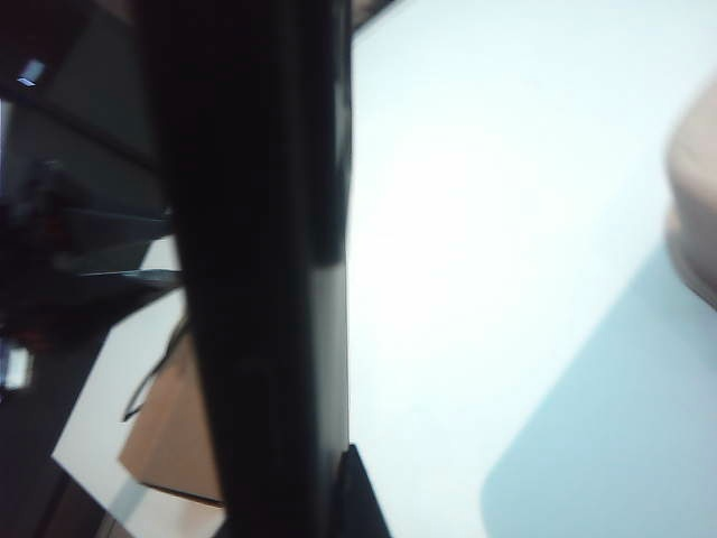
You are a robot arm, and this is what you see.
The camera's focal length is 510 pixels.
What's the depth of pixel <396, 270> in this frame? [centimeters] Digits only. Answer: 34.5
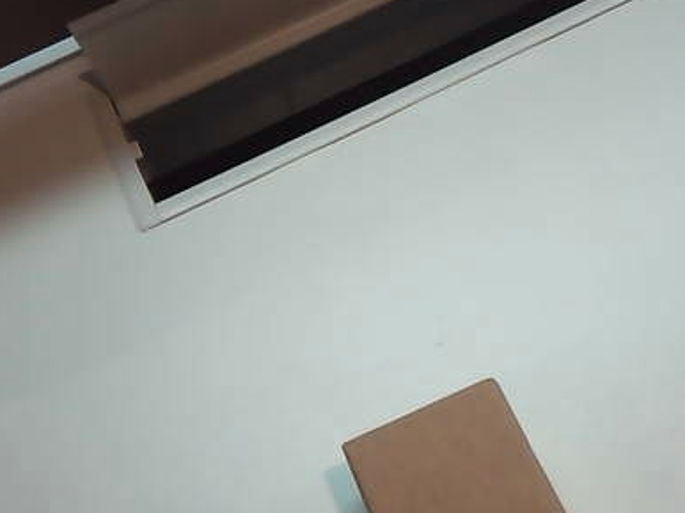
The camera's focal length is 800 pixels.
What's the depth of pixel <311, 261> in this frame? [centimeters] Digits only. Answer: 43.5
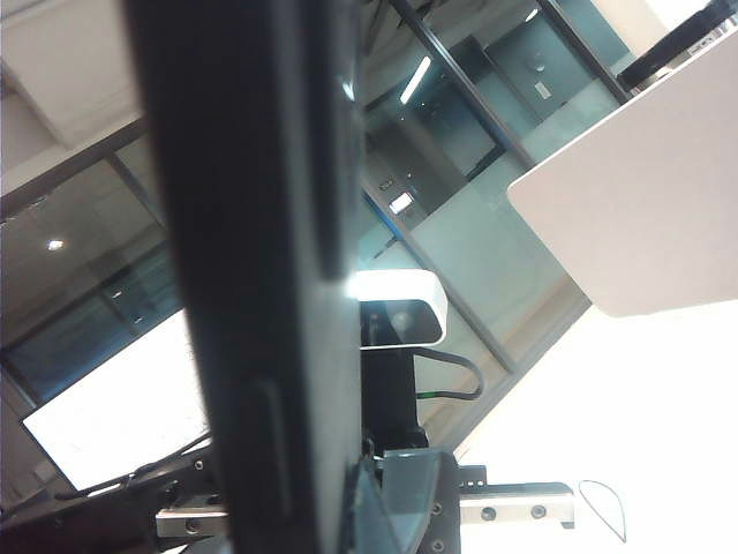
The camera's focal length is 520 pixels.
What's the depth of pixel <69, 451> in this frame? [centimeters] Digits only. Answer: 216.8
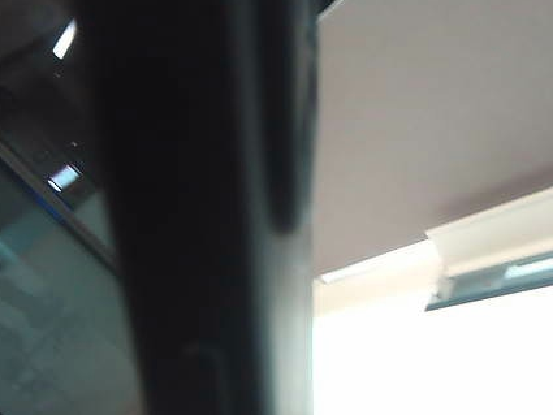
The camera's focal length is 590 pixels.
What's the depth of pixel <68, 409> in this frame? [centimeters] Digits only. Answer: 293.4
